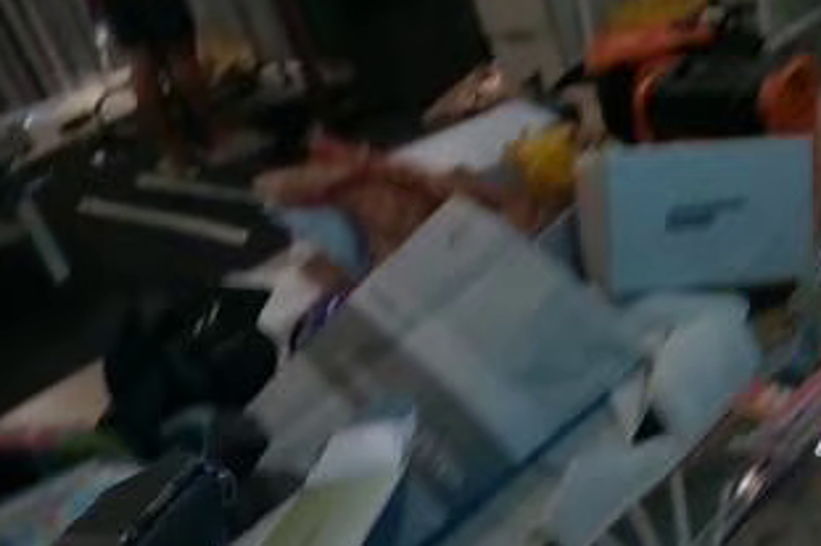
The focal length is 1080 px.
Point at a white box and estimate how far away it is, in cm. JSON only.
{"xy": [703, 212], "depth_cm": 51.3}
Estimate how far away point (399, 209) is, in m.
0.569
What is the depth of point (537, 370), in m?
0.461
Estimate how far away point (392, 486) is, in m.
0.390
